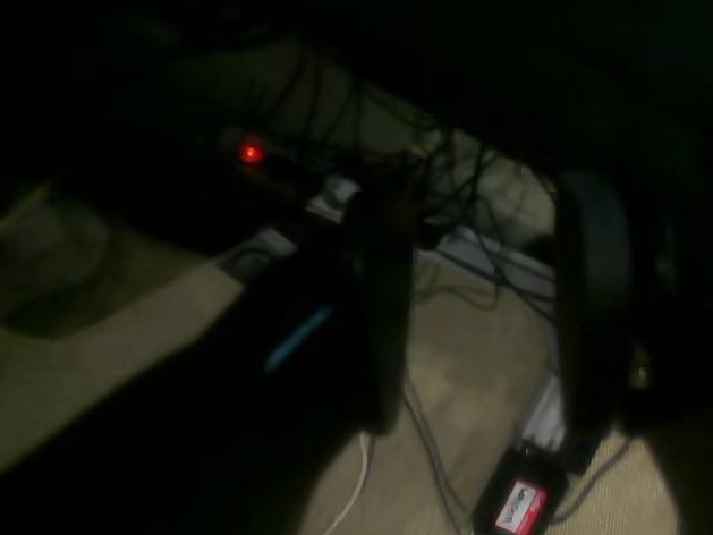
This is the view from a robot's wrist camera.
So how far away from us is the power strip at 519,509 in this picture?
Roughly 86.2 cm from the viewpoint.

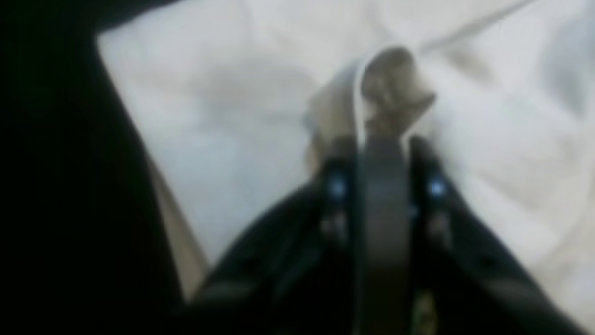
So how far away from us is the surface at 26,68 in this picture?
Roughly 17.2 cm from the viewpoint.

